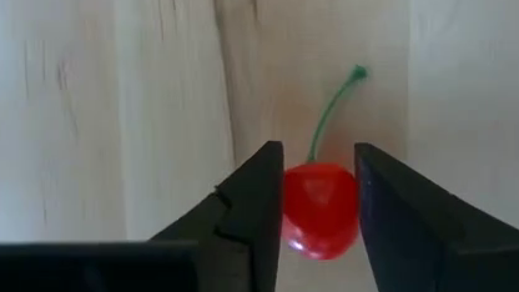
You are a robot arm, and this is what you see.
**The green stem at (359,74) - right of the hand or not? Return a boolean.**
True

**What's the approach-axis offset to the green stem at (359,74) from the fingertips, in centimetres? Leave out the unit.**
1.7

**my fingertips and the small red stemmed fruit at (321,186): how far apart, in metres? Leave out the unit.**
0.008

